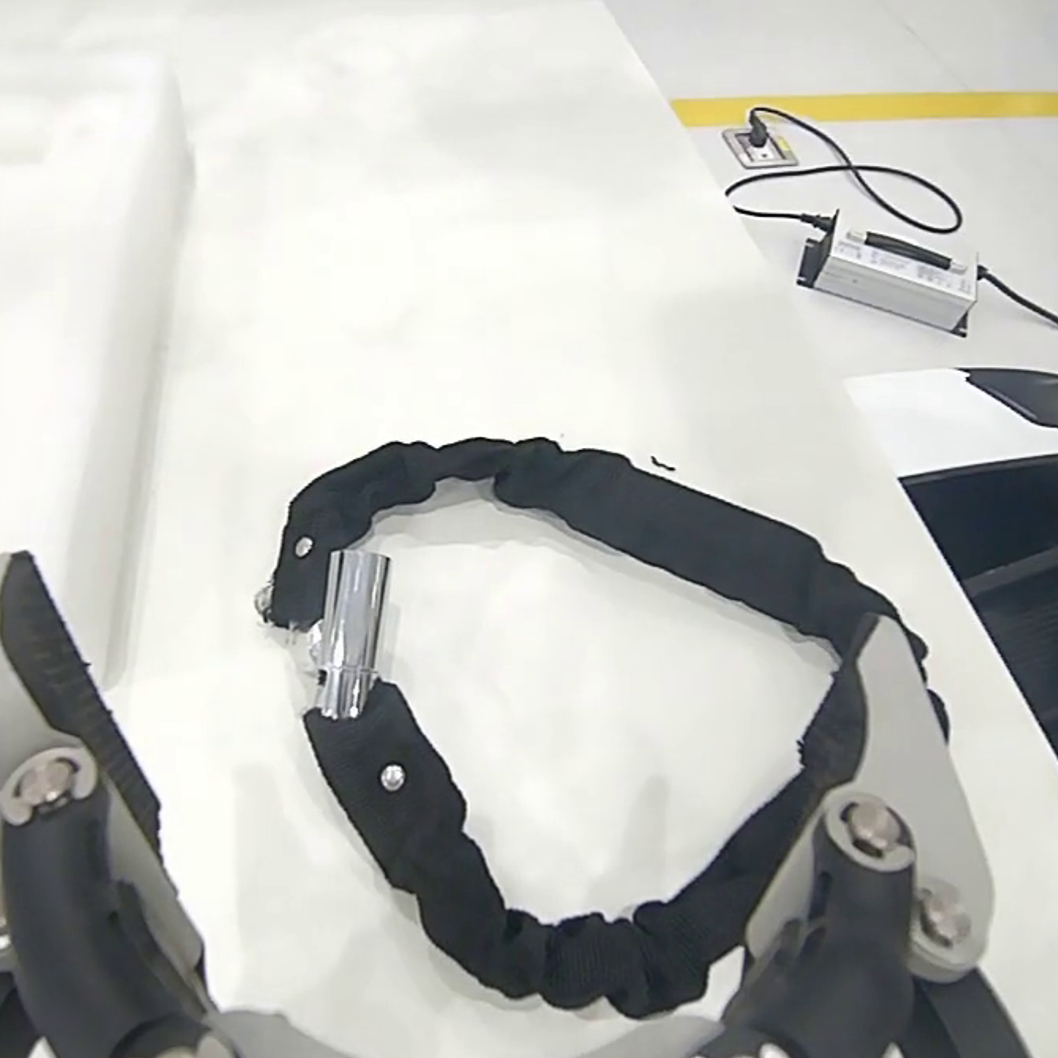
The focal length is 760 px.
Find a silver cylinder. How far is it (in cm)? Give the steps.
Position in the image: (357, 632)
Opposite edges: (339, 717), (357, 552)
Size in pixels = sqrt((357 - 339)^2 + (717 - 552)^2) = 166 px
Physical size ≈ 4.7 cm
Depth = focal length * physical size / size in pixels = 760 * 4.7 / 166 = 21.5 cm
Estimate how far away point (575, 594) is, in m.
0.27
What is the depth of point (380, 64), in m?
0.45
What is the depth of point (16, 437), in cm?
23.7
